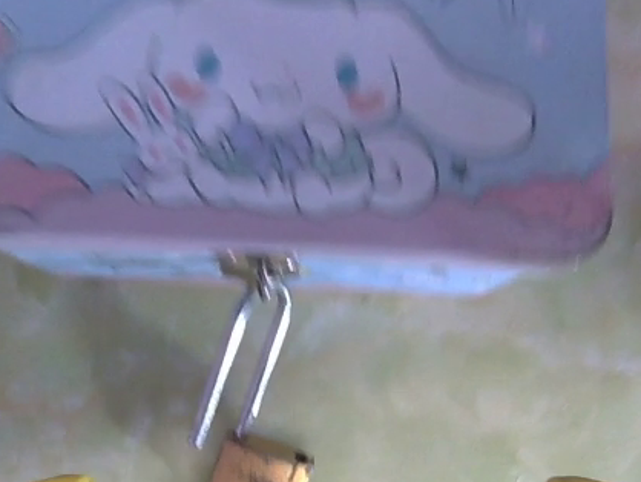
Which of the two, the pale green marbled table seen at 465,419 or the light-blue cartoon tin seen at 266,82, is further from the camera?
the pale green marbled table
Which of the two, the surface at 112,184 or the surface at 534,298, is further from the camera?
the surface at 534,298
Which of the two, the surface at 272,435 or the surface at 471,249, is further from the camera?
the surface at 272,435
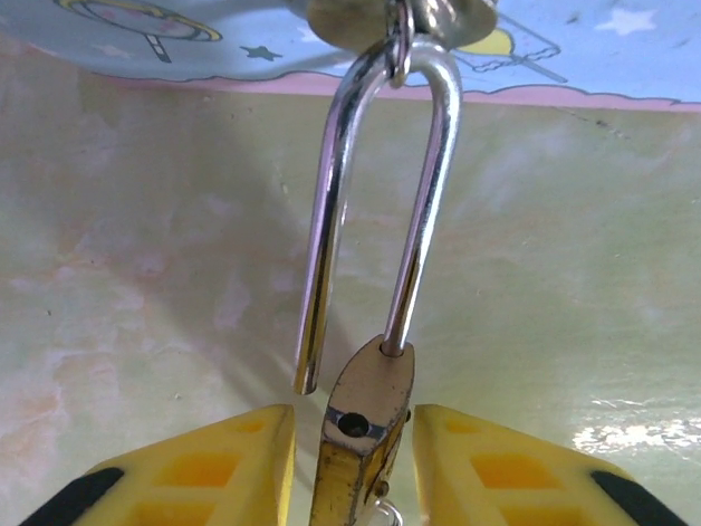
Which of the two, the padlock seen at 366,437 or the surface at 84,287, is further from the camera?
the surface at 84,287
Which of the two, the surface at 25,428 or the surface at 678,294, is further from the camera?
the surface at 25,428
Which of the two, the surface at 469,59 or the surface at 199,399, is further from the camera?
the surface at 199,399
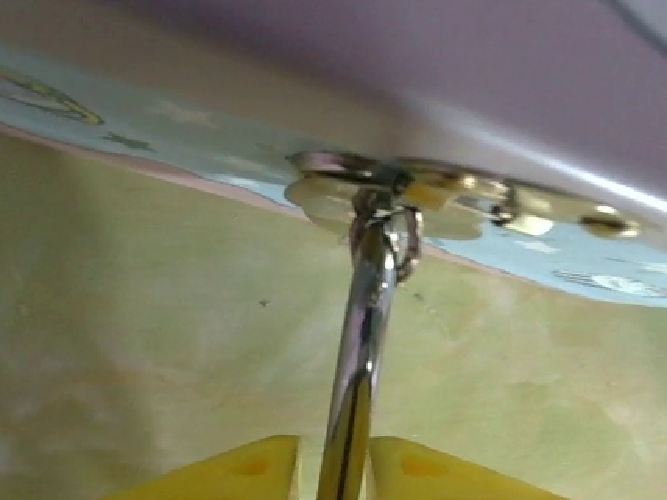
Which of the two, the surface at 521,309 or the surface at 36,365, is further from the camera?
the surface at 521,309
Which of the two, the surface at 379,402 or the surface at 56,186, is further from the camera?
the surface at 379,402
